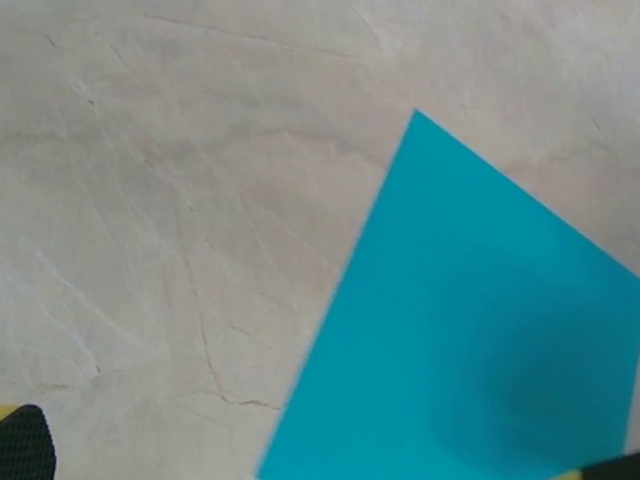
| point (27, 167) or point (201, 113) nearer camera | Point (27, 167). |
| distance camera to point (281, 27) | 287 millimetres. |
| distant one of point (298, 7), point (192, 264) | Point (298, 7). |
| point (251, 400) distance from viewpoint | 245 millimetres. |
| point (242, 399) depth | 244 millimetres. |
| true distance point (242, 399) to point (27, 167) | 118 millimetres. |
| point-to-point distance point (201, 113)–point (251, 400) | 119 millimetres. |
